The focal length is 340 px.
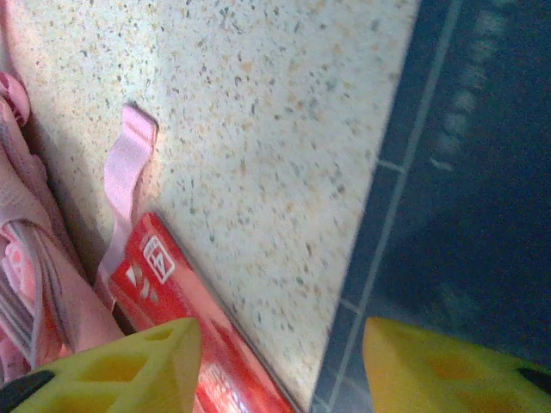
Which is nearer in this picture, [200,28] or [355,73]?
[355,73]

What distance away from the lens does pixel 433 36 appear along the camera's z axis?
8.5cm

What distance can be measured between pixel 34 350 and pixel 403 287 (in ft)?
0.658

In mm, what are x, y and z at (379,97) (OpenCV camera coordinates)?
(30, -33, 98)

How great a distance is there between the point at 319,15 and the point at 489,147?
0.062 meters

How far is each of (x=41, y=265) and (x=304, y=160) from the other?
17.7 cm

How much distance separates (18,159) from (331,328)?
0.825 feet

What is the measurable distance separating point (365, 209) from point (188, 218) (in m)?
0.095

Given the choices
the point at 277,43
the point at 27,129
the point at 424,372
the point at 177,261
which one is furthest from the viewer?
the point at 27,129

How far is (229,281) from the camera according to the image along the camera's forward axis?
0.163 m

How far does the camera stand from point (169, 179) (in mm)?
171

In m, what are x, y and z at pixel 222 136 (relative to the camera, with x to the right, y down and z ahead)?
(-0.023, -0.031, 0.141)

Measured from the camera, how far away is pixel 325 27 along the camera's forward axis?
0.336 feet

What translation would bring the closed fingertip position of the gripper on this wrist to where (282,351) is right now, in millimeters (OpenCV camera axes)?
(1, 29, 59)

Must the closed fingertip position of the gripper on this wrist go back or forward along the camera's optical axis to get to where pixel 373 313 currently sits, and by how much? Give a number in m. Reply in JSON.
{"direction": "forward", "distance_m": 0.022}

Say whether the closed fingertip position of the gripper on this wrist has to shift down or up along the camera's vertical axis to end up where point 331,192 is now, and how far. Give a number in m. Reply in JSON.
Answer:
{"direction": "up", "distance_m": 0.041}

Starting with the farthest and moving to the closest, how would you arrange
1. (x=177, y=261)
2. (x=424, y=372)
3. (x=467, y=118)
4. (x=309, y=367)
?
1. (x=177, y=261)
2. (x=309, y=367)
3. (x=467, y=118)
4. (x=424, y=372)

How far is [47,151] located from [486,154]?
0.954 ft

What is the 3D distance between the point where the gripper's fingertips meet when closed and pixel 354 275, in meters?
0.037

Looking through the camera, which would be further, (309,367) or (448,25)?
(309,367)

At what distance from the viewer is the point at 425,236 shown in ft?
0.322

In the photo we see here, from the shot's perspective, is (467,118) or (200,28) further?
(200,28)

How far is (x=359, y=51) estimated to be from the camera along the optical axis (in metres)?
0.098

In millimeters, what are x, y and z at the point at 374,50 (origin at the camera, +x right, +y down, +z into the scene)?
(28, -46, 95)

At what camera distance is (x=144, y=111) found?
0.557 feet

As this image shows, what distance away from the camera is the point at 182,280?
0.174m

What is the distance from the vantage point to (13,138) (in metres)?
0.242
